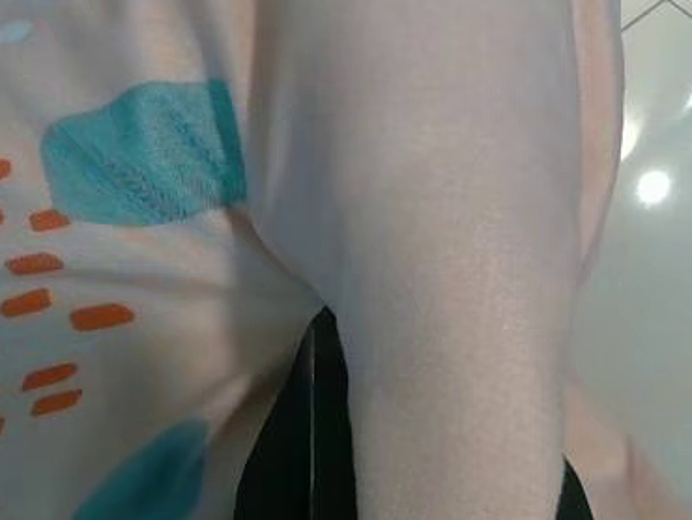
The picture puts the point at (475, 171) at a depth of 7.7 cm.
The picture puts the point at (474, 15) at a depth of 9.1 cm.
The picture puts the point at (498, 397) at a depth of 6.6 cm.
